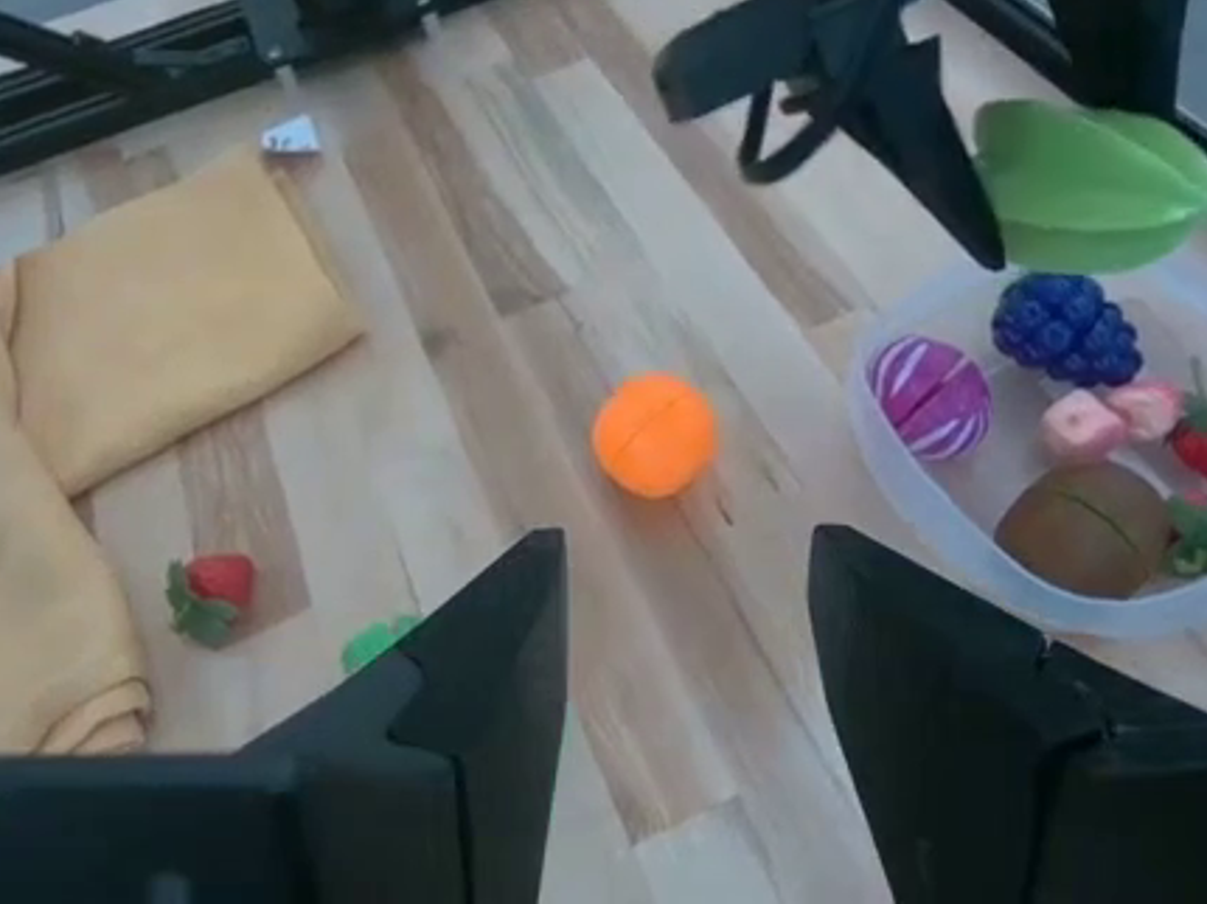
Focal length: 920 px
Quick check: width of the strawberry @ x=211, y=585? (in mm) approximately 33 millimetres
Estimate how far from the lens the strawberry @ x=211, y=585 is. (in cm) approximately 38.3 centimetres
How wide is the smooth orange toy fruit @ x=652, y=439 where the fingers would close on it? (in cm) approximately 5.2 centimetres
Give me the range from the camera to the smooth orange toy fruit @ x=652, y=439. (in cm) approximately 37.9 centimetres
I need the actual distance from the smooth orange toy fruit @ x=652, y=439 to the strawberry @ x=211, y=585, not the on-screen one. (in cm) approximately 19.5 centimetres
